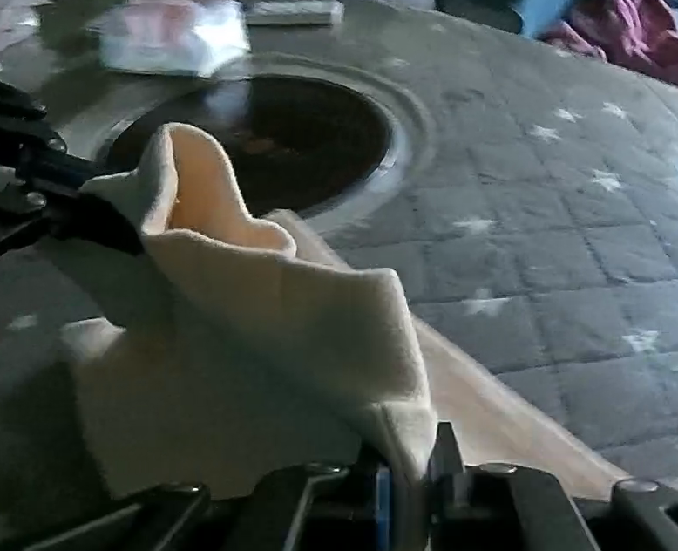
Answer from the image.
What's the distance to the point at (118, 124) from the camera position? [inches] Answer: 21.0
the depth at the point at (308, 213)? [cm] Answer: 42.4
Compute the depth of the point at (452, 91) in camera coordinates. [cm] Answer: 55.0
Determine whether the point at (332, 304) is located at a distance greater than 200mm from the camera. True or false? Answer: false
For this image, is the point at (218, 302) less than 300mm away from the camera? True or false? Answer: true
